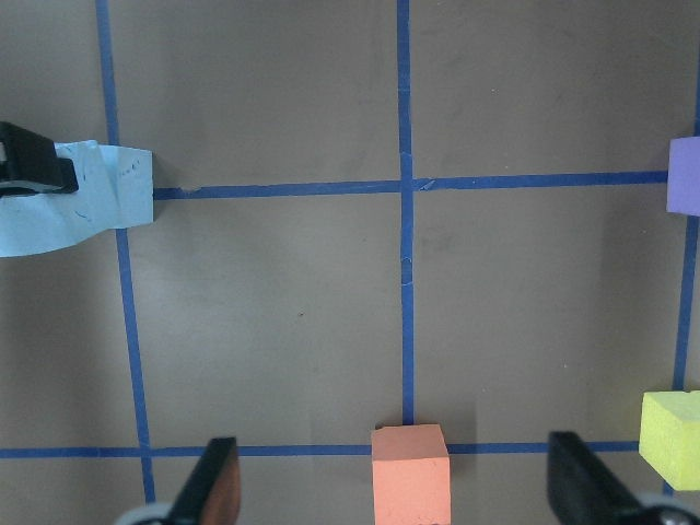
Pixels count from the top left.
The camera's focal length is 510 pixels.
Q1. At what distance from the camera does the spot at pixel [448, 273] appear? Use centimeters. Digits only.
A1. 43.5

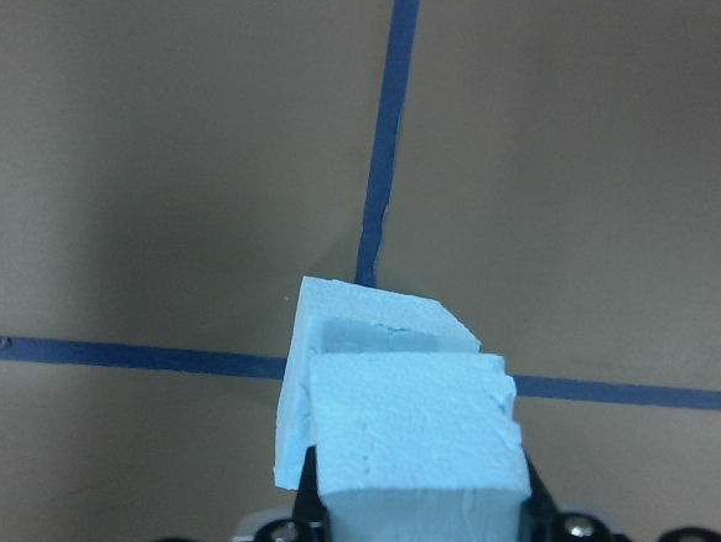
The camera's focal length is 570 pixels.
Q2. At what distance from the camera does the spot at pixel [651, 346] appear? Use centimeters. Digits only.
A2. 26.6

